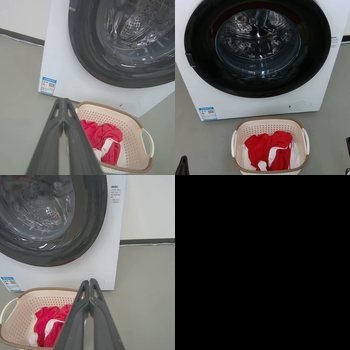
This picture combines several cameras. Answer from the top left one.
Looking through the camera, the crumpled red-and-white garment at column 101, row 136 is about 51 cm away.
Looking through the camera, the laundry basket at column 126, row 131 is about 57 cm away.
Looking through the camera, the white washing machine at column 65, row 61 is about 45 cm away.
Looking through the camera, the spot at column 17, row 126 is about 45 cm away.
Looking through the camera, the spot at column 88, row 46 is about 40 cm away.
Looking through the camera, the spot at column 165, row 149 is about 67 cm away.
